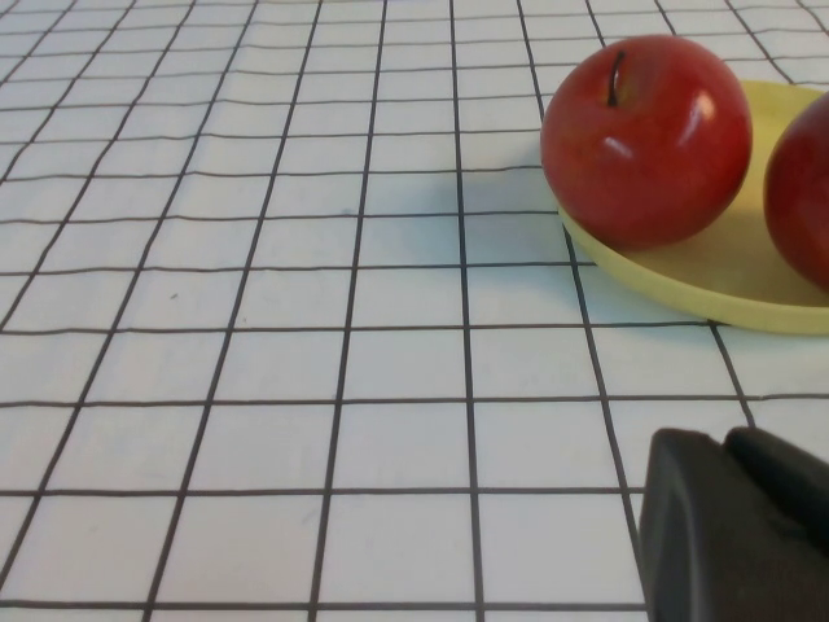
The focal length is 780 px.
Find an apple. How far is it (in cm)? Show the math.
Location: (645, 128)
Opposite edges: (575, 68), (720, 213)
Size in the image = √((720 - 575)² + (213 - 68)²) = 205 px
True size ≈ 8.1 cm
Depth = focal length × true size / size in the image = 780 × 8.1 / 205 = 30.8 cm
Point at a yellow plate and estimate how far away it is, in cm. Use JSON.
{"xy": [727, 275], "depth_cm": 32.4}
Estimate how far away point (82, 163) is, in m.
0.429
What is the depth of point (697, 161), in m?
0.291
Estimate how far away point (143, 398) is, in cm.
29.9
